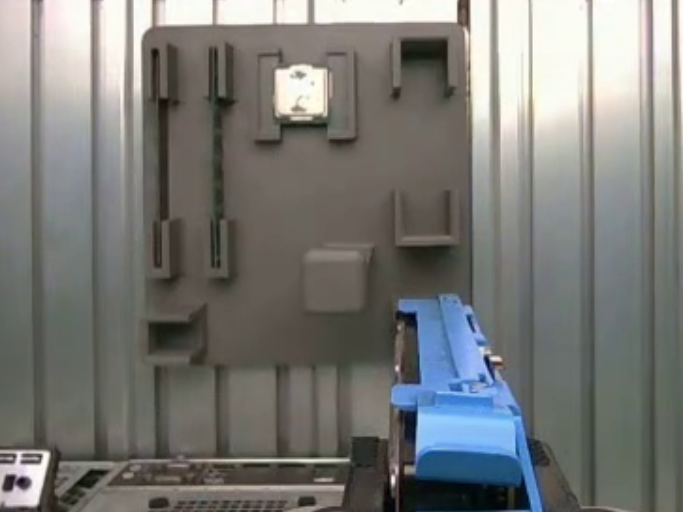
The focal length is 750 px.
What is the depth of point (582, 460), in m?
0.482
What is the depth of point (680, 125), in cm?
48.4
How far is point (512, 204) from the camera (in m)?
0.482
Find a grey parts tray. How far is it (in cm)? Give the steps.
Position in the image: (311, 147)
Endpoints: (306, 27), (306, 364)
Span in pixels = 364 − 27 = 337 px
True span ≈ 21.4 cm
Depth = focal length × true span ÷ span in pixels = 750 × 21.4 ÷ 337 = 47.6 cm
